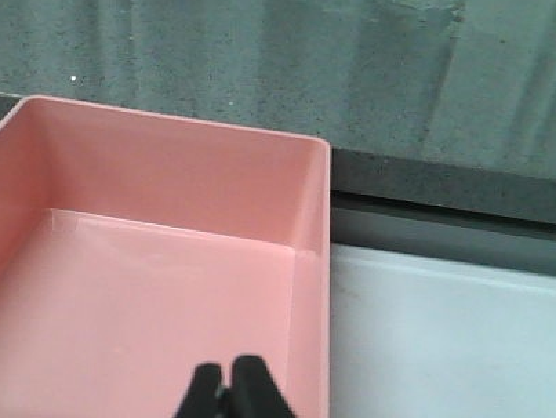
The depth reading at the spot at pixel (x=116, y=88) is 0.572 m.
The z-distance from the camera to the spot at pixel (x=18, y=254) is 0.510 m.
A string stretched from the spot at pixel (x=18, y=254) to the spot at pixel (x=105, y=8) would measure 0.339 m.
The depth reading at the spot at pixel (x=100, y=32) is 0.678 m.
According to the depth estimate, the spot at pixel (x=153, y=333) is 0.465 m from the camera.
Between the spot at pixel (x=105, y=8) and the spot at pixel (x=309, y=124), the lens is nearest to the spot at pixel (x=309, y=124).
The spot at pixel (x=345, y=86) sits 0.654 m from the camera.
